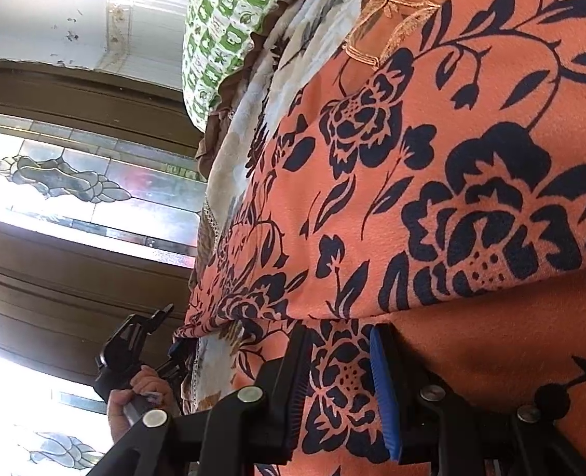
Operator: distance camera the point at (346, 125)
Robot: around 15.6 cm
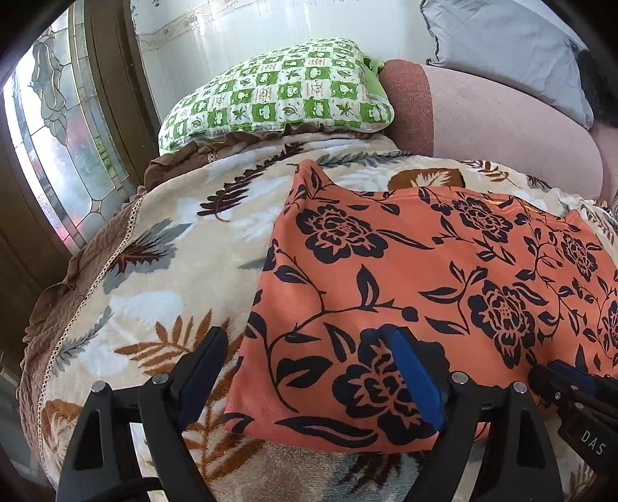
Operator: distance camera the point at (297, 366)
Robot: around 11.5 cm
